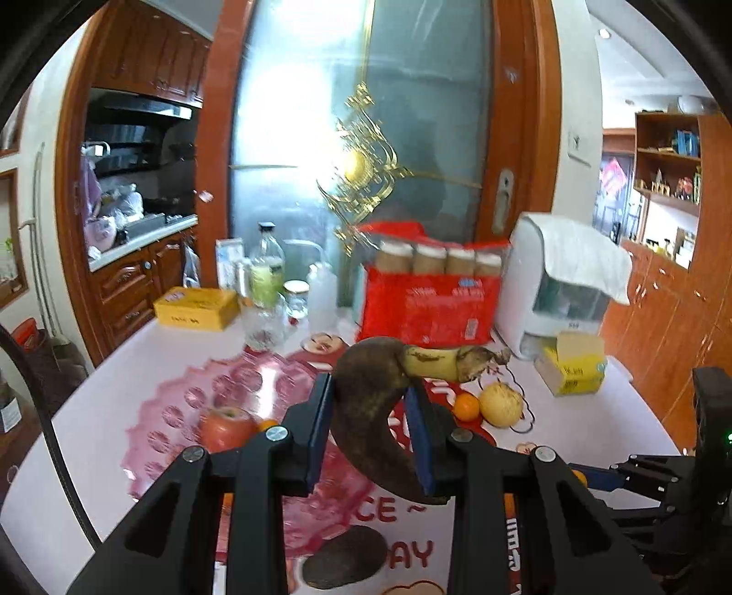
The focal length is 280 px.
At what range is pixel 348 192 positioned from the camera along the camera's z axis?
1.933 ft

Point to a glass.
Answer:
(263, 323)

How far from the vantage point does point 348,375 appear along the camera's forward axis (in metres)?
0.114

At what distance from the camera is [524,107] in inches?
17.69

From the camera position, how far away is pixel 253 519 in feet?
0.146

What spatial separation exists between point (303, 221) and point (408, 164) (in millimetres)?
274

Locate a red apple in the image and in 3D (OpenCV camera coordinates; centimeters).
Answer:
(227,428), at (-14.9, 12.8, 26.1)

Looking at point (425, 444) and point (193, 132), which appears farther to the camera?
point (193, 132)

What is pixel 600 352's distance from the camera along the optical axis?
423mm

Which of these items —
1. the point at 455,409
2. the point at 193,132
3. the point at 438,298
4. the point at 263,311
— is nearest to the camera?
the point at 455,409

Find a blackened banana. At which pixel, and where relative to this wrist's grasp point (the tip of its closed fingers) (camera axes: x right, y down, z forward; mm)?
(375, 412), offset (5, 6, -24)

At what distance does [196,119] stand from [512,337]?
8.068ft

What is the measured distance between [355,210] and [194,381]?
0.480m

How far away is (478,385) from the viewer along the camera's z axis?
45.0cm

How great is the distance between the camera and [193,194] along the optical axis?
63.90 inches

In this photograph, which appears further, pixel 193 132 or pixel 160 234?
pixel 193 132

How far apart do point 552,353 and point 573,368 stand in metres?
0.057

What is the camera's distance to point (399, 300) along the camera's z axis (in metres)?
0.476

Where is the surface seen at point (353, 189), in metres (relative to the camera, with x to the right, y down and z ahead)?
(-0.023, -0.270, 0.585)

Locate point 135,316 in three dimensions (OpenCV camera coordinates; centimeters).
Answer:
(-122.7, 3.1, 114.2)
